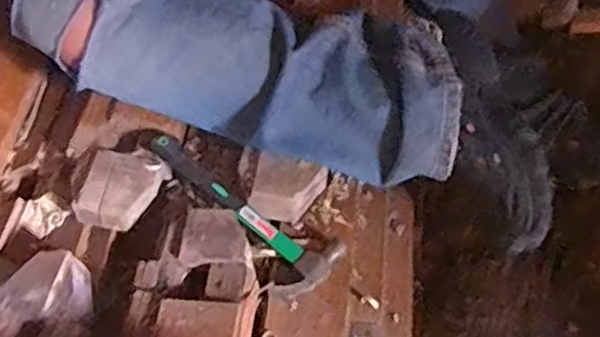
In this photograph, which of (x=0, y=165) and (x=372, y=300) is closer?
(x=372, y=300)

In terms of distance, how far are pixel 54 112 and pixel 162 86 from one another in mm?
250

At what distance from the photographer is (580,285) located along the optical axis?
3.796ft

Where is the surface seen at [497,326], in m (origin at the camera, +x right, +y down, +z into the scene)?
(0.305, 0.244, 1.102)

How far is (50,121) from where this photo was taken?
3.186 feet

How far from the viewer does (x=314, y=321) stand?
0.748 meters

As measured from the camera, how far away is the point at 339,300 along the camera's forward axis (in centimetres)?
75.9

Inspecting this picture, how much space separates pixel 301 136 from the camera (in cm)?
81.3

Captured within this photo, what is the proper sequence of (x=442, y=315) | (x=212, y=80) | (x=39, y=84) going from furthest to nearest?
(x=442, y=315)
(x=39, y=84)
(x=212, y=80)

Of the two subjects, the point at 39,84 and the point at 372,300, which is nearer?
the point at 372,300

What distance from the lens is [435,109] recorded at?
0.774m

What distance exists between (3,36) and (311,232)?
0.556 meters

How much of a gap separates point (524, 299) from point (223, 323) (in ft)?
2.031

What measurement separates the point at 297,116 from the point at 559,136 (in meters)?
0.590

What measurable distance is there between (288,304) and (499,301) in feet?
1.642

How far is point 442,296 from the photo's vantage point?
1.134 meters

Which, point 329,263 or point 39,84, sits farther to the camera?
point 39,84

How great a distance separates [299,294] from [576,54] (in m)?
1.014

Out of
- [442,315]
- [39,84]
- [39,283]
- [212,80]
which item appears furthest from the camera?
[442,315]

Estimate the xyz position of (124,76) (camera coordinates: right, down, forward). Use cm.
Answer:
(-20.9, -11.0, 80.7)

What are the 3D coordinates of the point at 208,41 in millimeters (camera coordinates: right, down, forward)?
(-110, -151, 809)

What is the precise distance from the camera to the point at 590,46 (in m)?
1.518

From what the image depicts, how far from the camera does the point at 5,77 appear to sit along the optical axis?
0.947 metres
